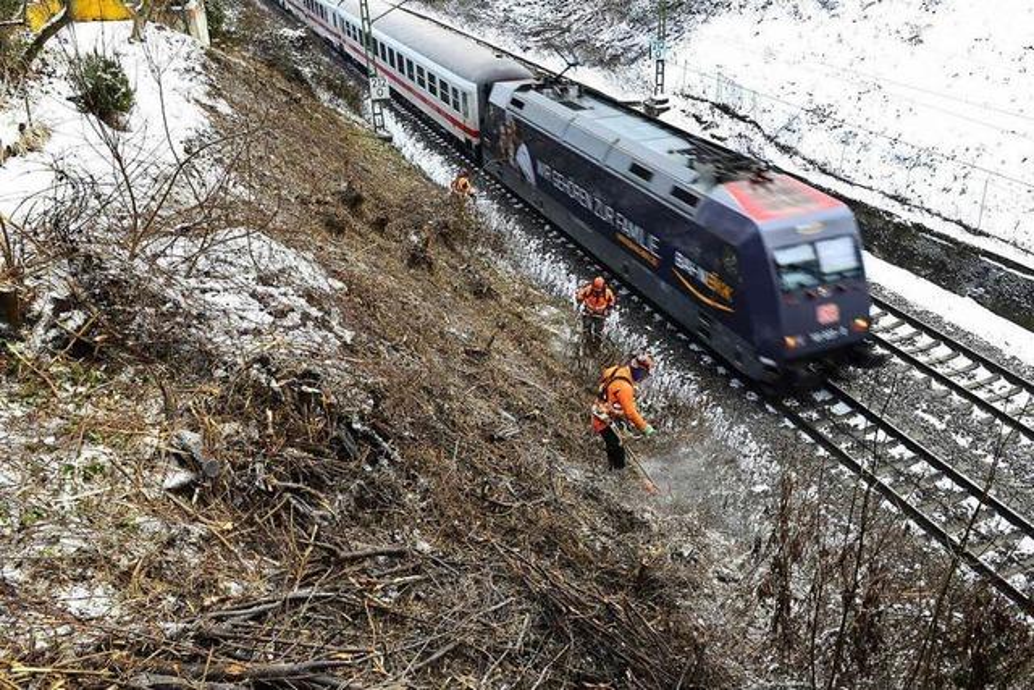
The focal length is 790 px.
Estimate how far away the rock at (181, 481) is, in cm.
573.0
